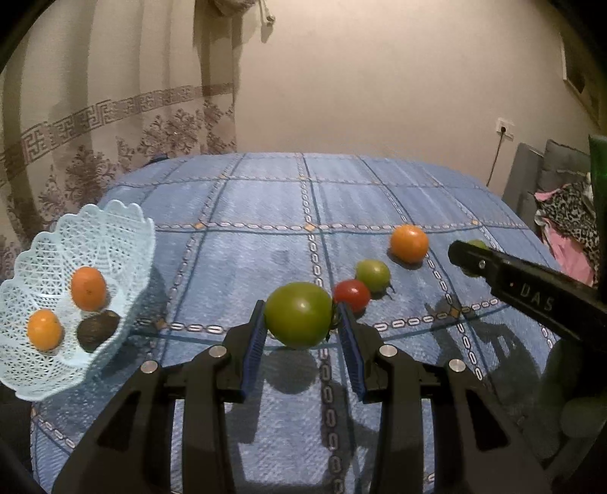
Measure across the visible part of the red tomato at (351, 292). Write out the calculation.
True span ≈ 2.8 cm
Endpoints: (336, 284), (368, 303)
Span in pixels = √((368 − 336)² + (303 − 284)²) = 37 px
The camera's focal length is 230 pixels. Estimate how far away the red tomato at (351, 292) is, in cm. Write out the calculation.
Distance from the camera = focal length × true span ÷ span in pixels = 230 × 2.8 ÷ 37 = 17.4 cm
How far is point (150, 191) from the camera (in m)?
0.313
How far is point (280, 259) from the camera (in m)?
0.223
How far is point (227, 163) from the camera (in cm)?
41.3
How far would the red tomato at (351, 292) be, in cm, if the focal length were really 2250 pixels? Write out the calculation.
Distance from the camera = focal length × true span ÷ span in pixels = 2250 × 2.8 ÷ 37 = 170.3 cm
